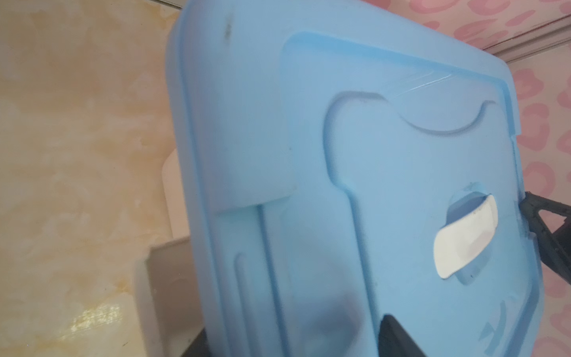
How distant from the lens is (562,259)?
0.229 metres

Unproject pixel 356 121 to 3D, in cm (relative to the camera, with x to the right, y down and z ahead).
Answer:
(2.8, -2.1, 10.4)

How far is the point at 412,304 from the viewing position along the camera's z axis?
4.68 inches

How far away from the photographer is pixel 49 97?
0.194 m

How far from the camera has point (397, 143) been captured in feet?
0.398

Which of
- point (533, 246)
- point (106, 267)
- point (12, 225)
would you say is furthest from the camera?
point (533, 246)

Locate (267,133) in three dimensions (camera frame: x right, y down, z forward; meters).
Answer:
(-0.005, -0.012, 0.075)

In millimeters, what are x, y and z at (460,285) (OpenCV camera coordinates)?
(105, 60, 152)

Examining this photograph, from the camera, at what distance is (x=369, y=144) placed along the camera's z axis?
0.108m

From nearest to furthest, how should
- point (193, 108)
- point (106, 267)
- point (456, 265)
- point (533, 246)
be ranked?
point (193, 108)
point (456, 265)
point (106, 267)
point (533, 246)

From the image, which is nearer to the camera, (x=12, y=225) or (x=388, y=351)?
(x=388, y=351)

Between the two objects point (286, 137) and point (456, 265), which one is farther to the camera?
point (456, 265)

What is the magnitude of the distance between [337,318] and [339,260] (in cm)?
1.8

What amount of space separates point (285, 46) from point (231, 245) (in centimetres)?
5.9

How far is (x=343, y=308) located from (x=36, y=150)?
8.57 inches

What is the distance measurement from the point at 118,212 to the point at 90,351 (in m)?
0.091

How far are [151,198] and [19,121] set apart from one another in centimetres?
9.1

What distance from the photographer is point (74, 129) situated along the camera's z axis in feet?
0.659

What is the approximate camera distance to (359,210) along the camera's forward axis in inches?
3.99

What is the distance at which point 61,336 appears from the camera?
187 millimetres

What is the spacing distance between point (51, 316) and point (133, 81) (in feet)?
0.550

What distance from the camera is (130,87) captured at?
0.225m

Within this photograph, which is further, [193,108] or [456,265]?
[456,265]
